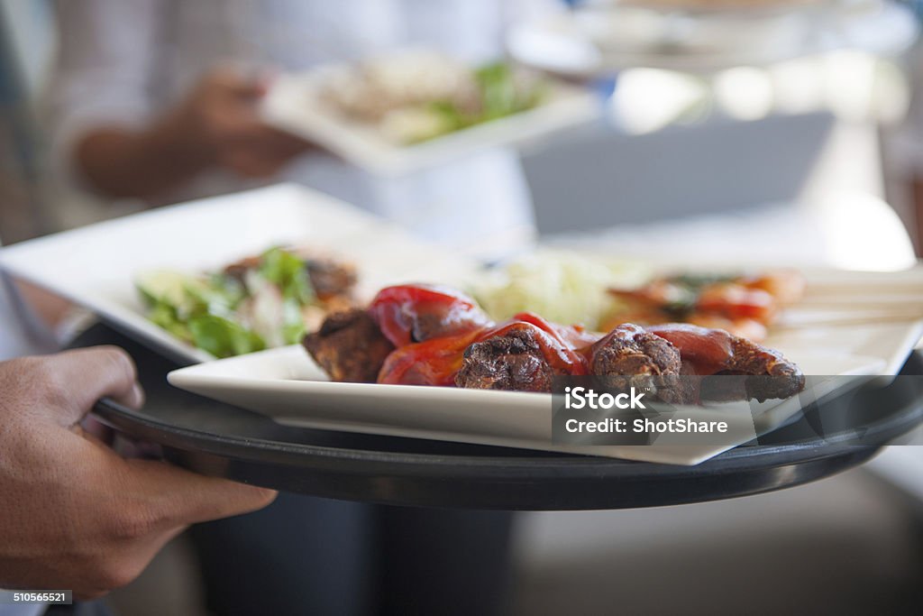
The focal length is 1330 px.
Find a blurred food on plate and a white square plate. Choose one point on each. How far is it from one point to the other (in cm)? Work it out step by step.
Blurred food on plate: at (429, 93), depth ≈ 122.7 cm
White square plate: at (472, 412), depth ≈ 49.0 cm
Gap across the image ≈ 23.8 cm
Depth gap = 122.7 − 49.0 = 73.7 cm
Straight-line distance = √(gap across the image² + depth gap²) = √(23.8² + 73.7²) = 77.4 cm
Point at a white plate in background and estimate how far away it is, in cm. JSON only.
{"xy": [441, 150], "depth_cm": 108.3}
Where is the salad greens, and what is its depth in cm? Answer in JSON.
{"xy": [233, 305], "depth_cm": 70.2}
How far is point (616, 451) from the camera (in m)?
0.487
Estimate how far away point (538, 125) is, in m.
1.153
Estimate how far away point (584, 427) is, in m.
0.486
